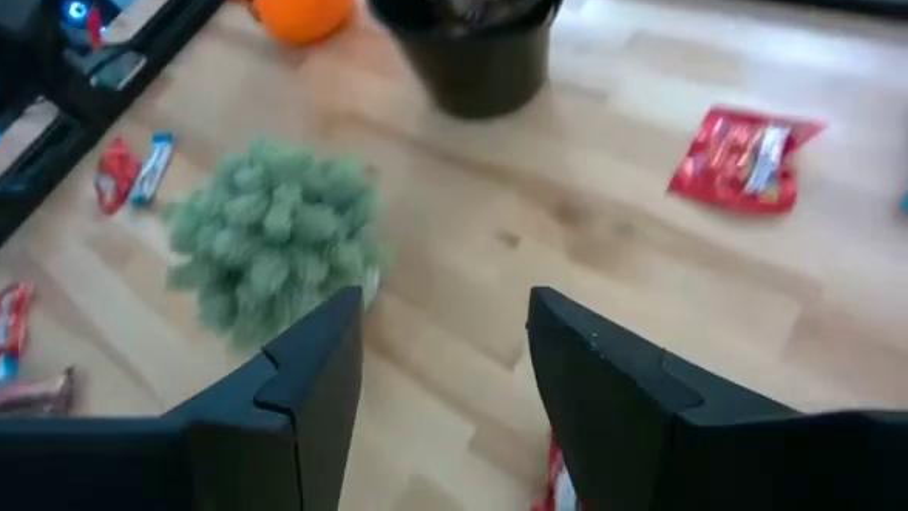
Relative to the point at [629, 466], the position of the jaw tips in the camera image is higher.
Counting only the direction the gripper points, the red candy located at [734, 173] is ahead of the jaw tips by 23.2 cm.
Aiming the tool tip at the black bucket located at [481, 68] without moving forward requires 3.9 cm right and 3.7 cm up.
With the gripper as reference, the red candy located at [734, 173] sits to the right.
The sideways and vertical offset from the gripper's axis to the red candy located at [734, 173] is 20.6 cm right and 2.7 cm down.
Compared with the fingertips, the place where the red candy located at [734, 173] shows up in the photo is higher.
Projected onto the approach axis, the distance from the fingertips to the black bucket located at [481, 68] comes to 28.7 cm.
